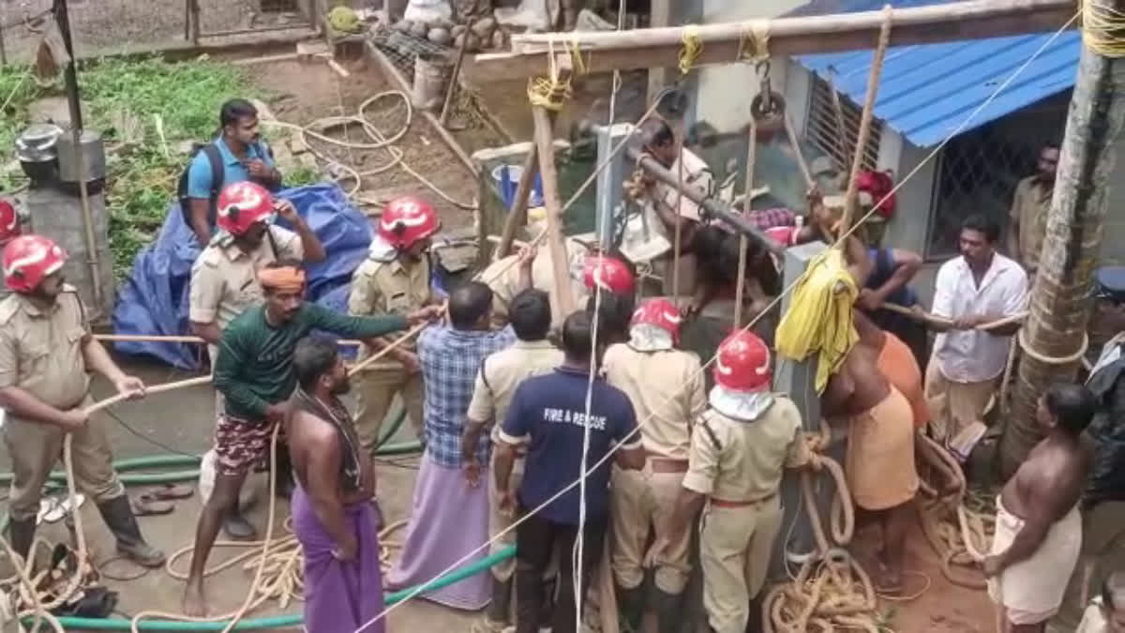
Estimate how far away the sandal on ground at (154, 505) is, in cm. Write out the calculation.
Opposite edges: (130, 504), (174, 504)
Real span ≈ 24.7 cm
Span in pixels = 174 − 130 = 44 px
Focal length ≈ 1510 px
Distance from the camera = focal length × real span ÷ span in pixels = 1510 × 24.7 ÷ 44 = 847.7 cm
